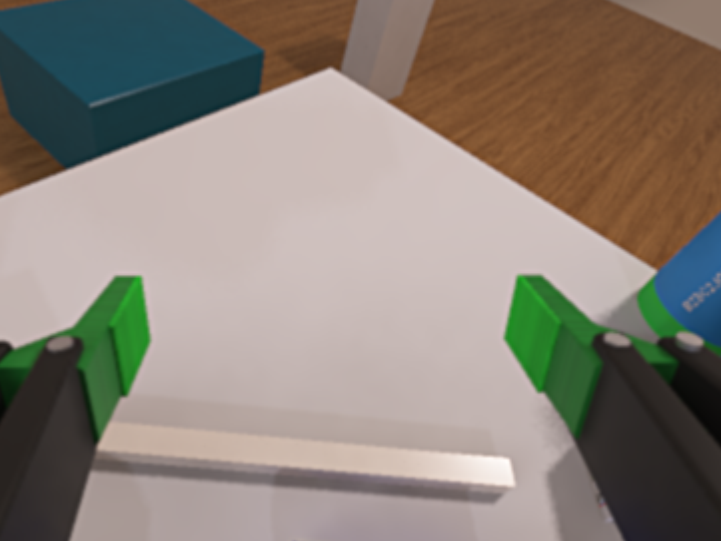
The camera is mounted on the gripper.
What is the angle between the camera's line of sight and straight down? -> approx. 43 deg
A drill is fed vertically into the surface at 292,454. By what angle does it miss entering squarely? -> approx. 0 deg
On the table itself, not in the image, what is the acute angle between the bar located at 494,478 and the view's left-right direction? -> approx. 3 deg
